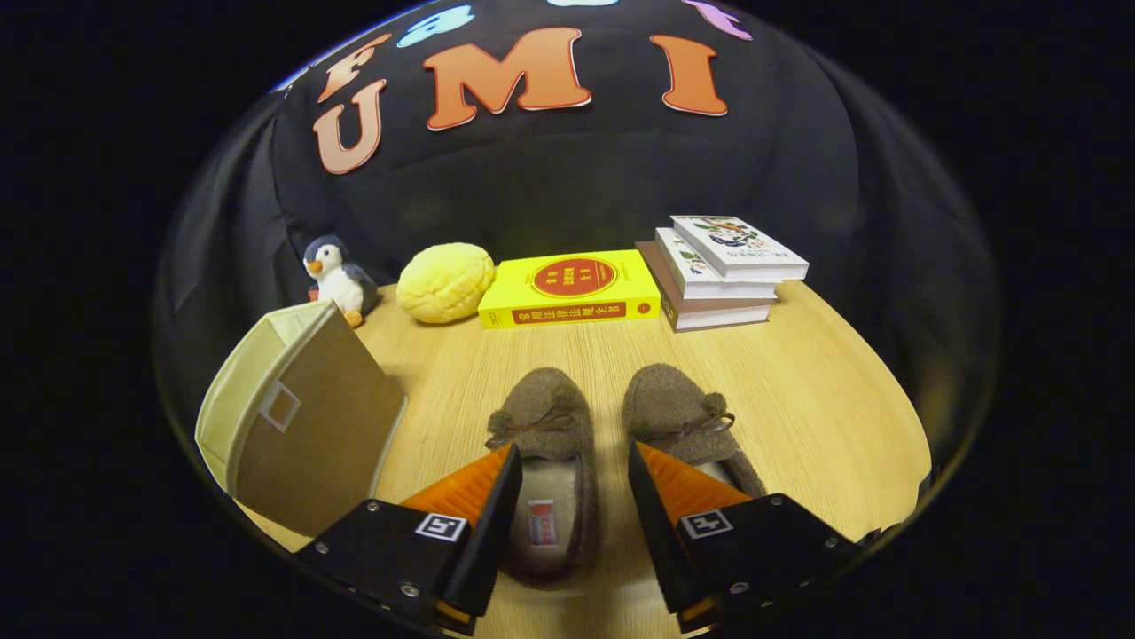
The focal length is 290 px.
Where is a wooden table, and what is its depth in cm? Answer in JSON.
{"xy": [798, 398], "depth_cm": 24.8}
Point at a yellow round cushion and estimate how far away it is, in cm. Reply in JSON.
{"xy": [445, 282], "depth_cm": 37.8}
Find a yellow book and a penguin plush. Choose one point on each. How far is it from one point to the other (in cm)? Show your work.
Yellow book: pixel (573, 289), depth ≈ 42.1 cm
Penguin plush: pixel (336, 278), depth ≈ 42.5 cm
Difference in the image plane ≈ 47.6 cm
Depth difference = 42.5 - 42.1 = 0.4 cm
Total distance = √(difference in the image plane² + depth difference²) = √(47.6² + 0.4²) = 47.6 cm
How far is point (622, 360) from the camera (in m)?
0.343
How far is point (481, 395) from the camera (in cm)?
30.9
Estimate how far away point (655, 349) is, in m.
0.356
